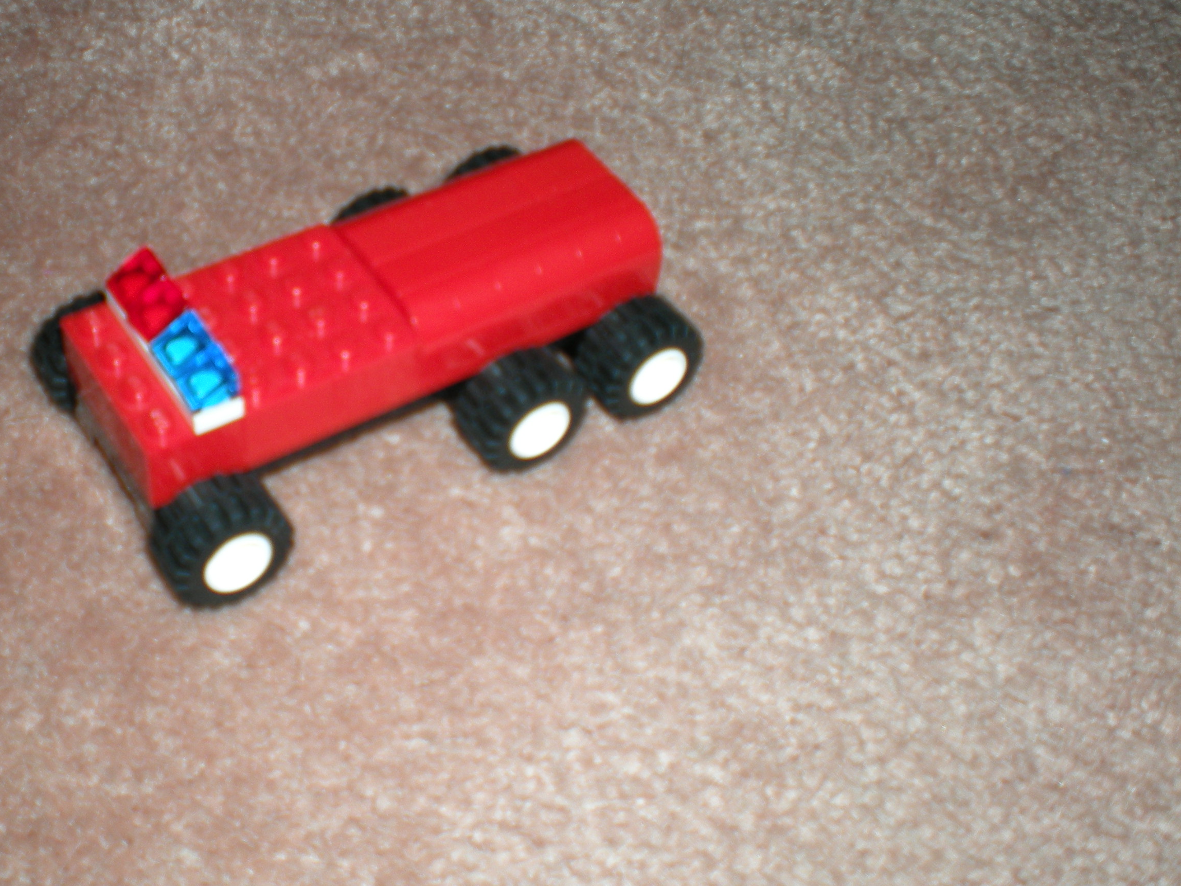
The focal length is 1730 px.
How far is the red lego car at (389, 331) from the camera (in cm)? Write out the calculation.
Opposite edges: (109, 461), (652, 214)
Actual span ≈ 10.0 cm
Span in the image = √((652 - 109)² + (461 - 214)²) = 597 px
Depth = focal length × actual span / span in the image = 1730 × 10.0 / 597 = 29.0 cm
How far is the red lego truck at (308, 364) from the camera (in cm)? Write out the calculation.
Opposite edges: (106, 459), (648, 209)
Actual span ≈ 10.1 cm
Span in the image = √((648 - 106)² + (459 - 209)²) = 597 px
Depth = focal length × actual span / span in the image = 1730 × 10.1 / 597 = 29.3 cm
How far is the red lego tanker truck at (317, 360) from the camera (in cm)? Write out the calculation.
Opposite edges: (109, 458), (650, 212)
Actual span ≈ 10.0 cm
Span in the image = √((650 - 109)² + (458 - 212)²) = 594 px
Depth = focal length × actual span / span in the image = 1730 × 10.0 / 594 = 29.1 cm
